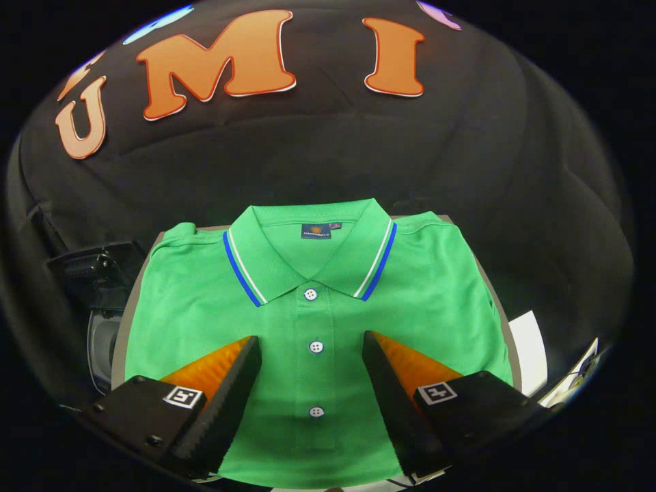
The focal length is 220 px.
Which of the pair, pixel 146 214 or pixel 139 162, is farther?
pixel 146 214

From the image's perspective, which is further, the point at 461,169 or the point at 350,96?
the point at 461,169

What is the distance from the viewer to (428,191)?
24.33 inches

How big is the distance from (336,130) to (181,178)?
0.425 m

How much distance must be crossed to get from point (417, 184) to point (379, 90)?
336 mm

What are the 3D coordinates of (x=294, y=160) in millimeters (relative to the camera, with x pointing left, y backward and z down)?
(78, -500, -240)

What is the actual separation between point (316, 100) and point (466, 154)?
47.5cm

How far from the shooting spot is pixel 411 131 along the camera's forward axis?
0.461 m

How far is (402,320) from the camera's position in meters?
0.145

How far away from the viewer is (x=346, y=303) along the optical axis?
0.513 ft

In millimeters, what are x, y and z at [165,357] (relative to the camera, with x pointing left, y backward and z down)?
(122, -111, 98)

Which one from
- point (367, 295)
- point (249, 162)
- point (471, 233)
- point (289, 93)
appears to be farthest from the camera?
point (471, 233)

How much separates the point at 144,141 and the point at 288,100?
38.6 cm

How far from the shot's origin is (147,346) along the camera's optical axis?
11.3cm

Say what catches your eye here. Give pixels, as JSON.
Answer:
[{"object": "folded green polo shirt", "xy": [196, 320]}, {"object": "collar", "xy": [311, 253]}, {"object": "grey board", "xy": [122, 335]}, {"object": "dark machine", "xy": [97, 277]}]

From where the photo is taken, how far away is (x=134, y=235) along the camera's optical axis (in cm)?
57.1

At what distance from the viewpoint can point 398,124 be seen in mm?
443

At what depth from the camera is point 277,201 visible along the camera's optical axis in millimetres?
589
